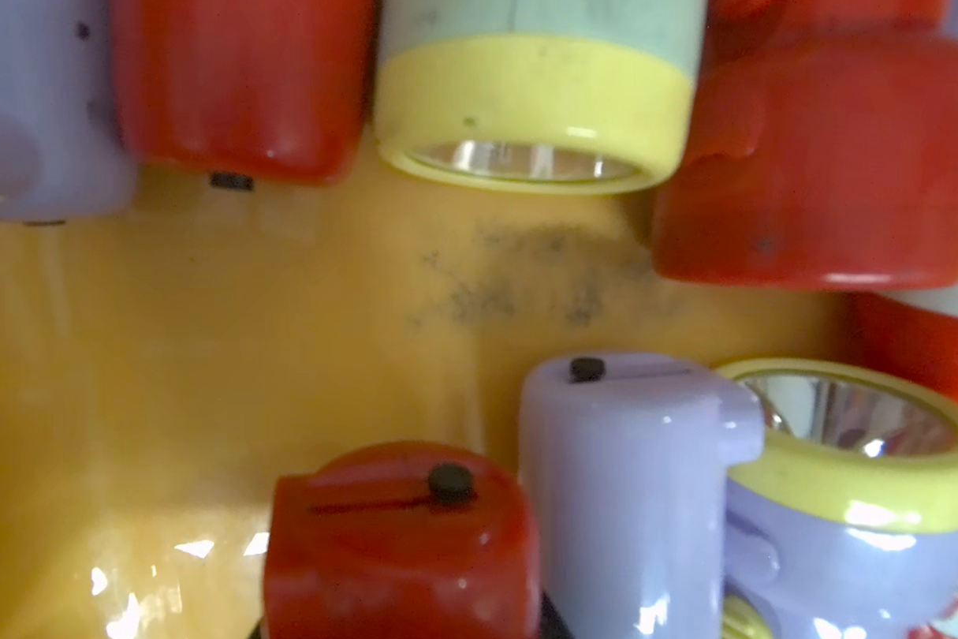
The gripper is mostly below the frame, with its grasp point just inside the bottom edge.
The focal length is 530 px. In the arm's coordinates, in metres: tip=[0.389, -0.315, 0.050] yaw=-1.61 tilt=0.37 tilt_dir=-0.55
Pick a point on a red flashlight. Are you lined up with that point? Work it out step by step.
Red flashlight: pixel (402, 573)
Where the gripper would land: (420, 618)
Gap right in the image ≈ -0.007 m
Gap up in the image ≈ 0.025 m
Image right, in the arm's axes = (cos(yaw), sin(yaw)) = (cos(-1.61), sin(-1.61)) = (-0.039, -0.999)
Image up, in the arm's axes = (-sin(yaw), cos(yaw)) = (0.999, -0.039)
Move = gap right × image right + gap up × image up = -0.007 × (-0.039, -0.999) + 0.025 × (0.999, -0.039) = (0.025, 0.006) m
New position = tip + move = (0.389, -0.315) + (0.025, 0.006) = (0.414, -0.309) m
Length of the move = √(0.025² + 0.006²) = 0.026 m
Lined up (within 0.02 m)? 0.026 ≥ 0.02, so no
